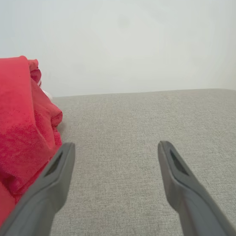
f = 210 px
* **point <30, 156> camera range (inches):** 8
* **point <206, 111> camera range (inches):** 15
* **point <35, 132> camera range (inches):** 7
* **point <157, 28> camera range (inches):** 23
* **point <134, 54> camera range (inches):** 24
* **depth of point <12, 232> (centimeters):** 6
